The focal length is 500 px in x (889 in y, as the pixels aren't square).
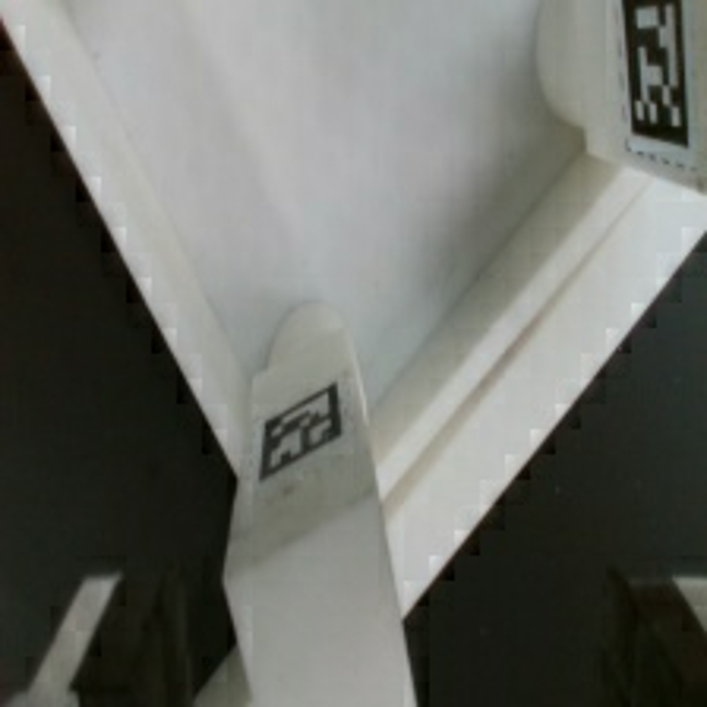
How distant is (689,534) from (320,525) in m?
0.193

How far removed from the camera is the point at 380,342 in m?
0.181

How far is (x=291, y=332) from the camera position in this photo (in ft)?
0.564

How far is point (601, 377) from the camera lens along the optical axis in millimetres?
196

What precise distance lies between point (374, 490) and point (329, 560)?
0.037ft

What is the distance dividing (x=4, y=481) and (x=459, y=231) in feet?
0.555

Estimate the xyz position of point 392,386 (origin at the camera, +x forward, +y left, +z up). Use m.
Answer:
(0.184, -0.013, -0.008)

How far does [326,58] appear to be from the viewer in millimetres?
163

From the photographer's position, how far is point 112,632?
0.071m

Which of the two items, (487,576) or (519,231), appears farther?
(487,576)

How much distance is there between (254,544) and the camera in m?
0.097

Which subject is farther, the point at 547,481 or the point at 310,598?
the point at 547,481

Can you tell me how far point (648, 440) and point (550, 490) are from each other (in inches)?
1.64

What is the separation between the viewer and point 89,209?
0.538 feet

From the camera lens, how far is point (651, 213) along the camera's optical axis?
0.516ft

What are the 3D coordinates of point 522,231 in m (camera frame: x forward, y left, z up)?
(0.176, -0.058, 0.023)

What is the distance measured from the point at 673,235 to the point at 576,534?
0.264ft

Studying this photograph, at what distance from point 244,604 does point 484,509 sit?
0.324ft

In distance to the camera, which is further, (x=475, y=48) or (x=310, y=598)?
(x=475, y=48)

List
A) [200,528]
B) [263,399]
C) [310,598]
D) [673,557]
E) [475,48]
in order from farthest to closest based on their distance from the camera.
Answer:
[673,557]
[200,528]
[475,48]
[263,399]
[310,598]

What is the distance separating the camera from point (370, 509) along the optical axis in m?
0.095

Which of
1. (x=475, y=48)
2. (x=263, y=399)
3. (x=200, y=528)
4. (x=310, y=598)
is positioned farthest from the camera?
(x=200, y=528)

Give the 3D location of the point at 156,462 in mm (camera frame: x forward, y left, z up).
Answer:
(182, 73, -23)
